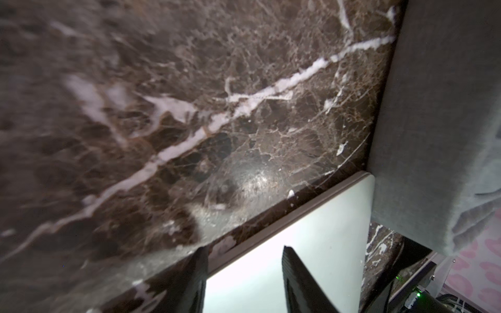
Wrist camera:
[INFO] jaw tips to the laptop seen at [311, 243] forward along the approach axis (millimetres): 35
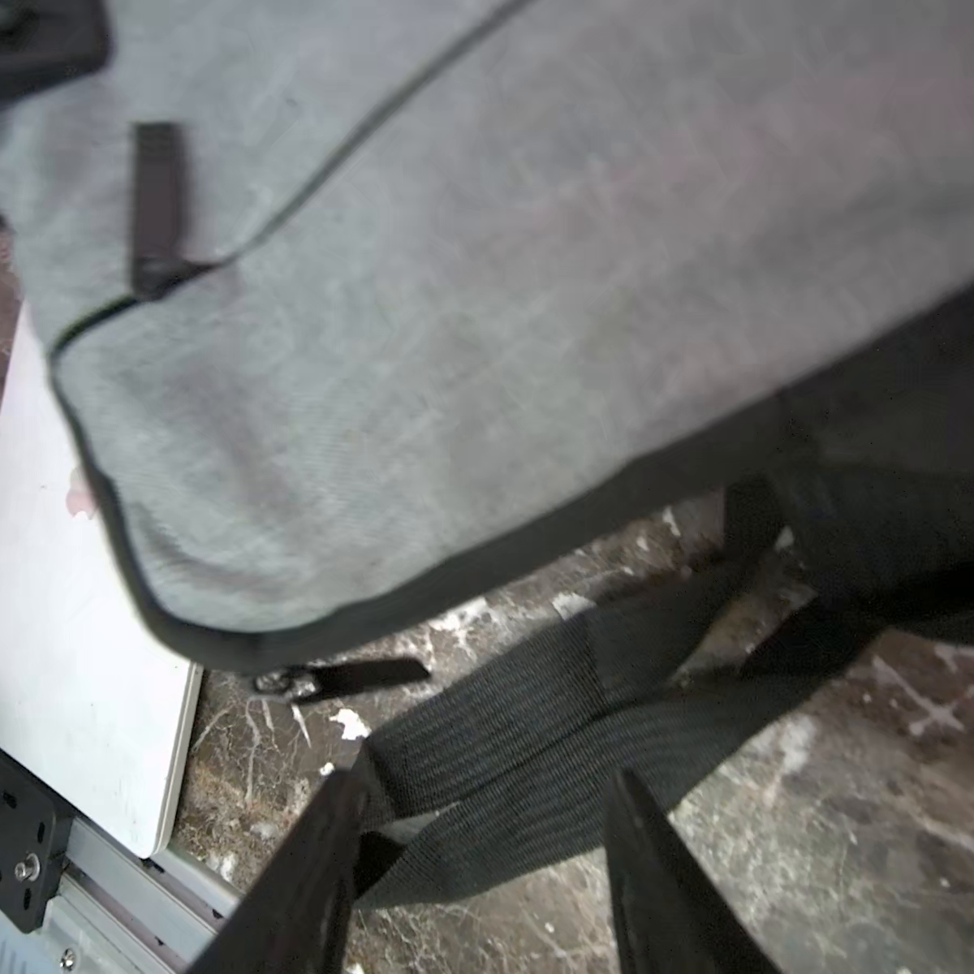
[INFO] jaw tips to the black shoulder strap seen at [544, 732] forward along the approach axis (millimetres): 72
